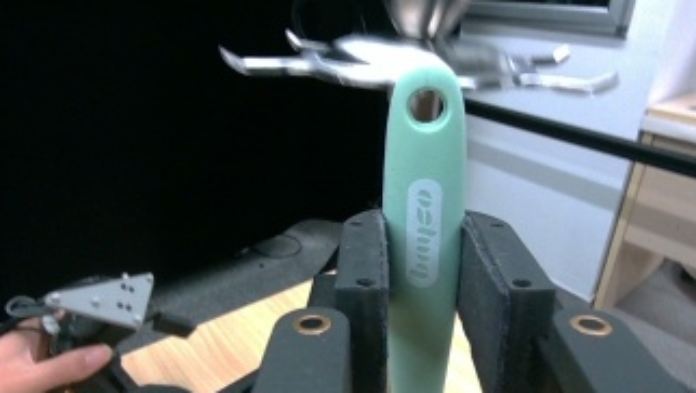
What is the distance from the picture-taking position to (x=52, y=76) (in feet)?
4.07

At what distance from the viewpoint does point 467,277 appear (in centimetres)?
9.3

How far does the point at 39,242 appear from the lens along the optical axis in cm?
135.1

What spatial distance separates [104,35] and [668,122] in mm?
1527

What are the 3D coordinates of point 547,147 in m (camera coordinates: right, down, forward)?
(0.669, -0.163, 1.534)

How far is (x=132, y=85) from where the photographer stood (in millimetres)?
1370

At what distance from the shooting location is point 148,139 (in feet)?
4.76

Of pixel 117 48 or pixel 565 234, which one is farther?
pixel 565 234

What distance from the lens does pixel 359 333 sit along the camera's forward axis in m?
0.07

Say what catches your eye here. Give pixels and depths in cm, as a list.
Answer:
- handle (422, 210): 9.5 cm

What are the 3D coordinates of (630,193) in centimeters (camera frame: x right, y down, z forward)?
(86.7, -1.1, 138.2)

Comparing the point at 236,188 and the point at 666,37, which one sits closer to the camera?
the point at 666,37

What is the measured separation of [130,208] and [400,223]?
5.071 feet

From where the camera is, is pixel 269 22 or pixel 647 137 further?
pixel 269 22

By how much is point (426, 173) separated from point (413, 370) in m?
0.06

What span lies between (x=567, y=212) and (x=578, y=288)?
0.28 meters

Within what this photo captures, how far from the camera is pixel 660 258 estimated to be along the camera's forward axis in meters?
1.82

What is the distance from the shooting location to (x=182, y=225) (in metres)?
1.63
